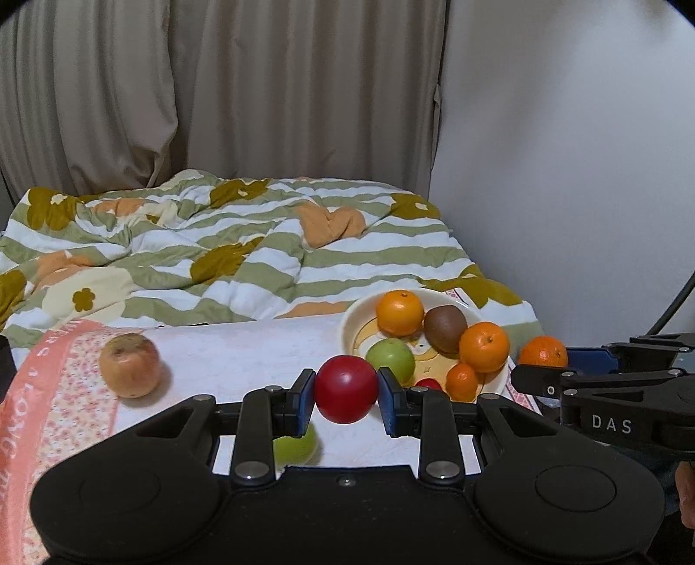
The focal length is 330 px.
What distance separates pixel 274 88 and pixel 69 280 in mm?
1027

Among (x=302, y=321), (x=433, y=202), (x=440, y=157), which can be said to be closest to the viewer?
(x=302, y=321)

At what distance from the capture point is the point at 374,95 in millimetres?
1186

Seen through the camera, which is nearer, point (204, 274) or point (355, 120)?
point (204, 274)

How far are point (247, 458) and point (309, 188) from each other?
3.966ft

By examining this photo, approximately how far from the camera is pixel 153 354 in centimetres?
28.6

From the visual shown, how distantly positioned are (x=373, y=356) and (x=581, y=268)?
657 mm

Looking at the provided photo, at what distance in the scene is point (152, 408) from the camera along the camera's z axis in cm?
28.5

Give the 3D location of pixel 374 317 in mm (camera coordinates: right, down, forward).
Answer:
(34, 17, 409)

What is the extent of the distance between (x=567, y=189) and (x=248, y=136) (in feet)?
3.95

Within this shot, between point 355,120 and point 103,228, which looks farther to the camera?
point 355,120

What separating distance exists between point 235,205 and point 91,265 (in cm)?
52.1

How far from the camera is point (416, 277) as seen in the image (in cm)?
76.1

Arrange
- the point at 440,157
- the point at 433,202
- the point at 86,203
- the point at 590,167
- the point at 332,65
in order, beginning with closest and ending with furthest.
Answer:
the point at 590,167
the point at 86,203
the point at 332,65
the point at 440,157
the point at 433,202

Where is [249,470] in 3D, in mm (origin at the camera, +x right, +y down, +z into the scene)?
(-21, 36, 61)

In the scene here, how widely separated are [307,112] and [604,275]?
1198 mm

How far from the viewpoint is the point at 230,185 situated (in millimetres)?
1099

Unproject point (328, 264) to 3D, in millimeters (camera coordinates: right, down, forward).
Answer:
(-51, -100, 838)

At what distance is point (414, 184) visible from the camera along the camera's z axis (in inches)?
55.35

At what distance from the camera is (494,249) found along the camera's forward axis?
99.2cm

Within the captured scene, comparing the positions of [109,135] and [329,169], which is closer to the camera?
[109,135]

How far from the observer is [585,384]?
4.72 inches

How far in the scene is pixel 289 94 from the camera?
3.619 feet
